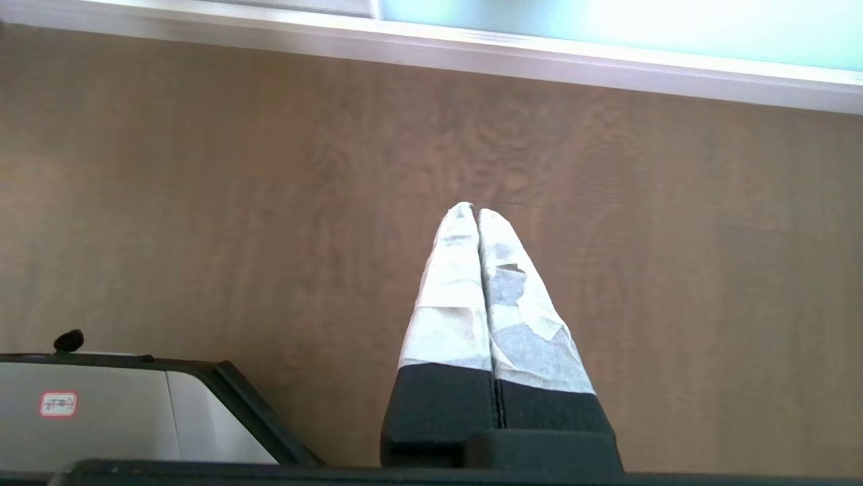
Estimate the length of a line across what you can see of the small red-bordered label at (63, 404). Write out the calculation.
Actual span ≈ 3.2 cm
Endpoints: (40, 404), (77, 404)
Span in the image = 77 − 40 = 37 px
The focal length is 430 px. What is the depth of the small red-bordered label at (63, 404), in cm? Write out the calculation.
Depth = focal length × actual span / span in the image = 430 × 3.2 / 37 = 37.2 cm
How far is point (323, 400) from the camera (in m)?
0.648
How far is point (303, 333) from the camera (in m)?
0.663
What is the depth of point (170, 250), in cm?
67.5
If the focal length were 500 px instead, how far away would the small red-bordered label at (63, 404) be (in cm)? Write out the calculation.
Depth = focal length × actual span / span in the image = 500 × 3.2 / 37 = 43.2 cm
